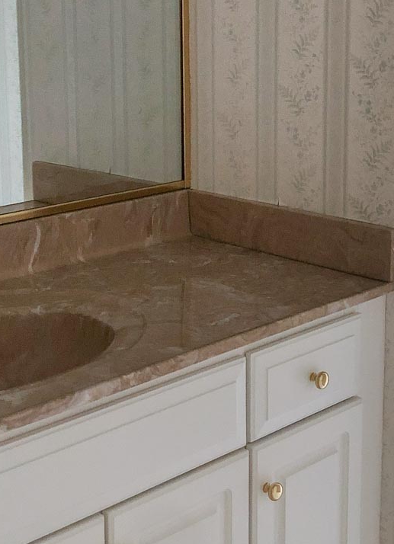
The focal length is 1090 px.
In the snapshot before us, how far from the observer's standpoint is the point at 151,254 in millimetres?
2181

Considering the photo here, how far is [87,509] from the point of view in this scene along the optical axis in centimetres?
154

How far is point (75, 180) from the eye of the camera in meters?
2.13

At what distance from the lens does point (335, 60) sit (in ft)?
6.57

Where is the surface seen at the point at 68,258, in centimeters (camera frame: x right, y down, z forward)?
(-25, -3, 211)

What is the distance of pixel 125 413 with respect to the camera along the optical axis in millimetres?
1551

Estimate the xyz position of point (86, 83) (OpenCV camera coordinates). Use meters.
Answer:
(-0.22, -0.37, 2.13)

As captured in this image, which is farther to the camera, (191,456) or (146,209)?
(146,209)

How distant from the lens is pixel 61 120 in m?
2.09

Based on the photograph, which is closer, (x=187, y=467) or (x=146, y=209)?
(x=187, y=467)

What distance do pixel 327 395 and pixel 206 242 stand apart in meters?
0.50

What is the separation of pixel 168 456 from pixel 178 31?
3.20ft

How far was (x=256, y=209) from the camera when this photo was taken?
2.18 metres

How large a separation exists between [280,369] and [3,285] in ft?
1.74

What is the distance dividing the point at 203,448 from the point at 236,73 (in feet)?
2.74

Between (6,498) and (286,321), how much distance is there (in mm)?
554

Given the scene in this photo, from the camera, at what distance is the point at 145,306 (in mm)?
1817

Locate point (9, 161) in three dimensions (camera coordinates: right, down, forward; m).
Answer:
(-0.34, -0.20, 2.01)

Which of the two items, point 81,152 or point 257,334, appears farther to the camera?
point 81,152

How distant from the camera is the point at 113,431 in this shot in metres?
1.54

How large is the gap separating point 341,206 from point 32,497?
2.88ft
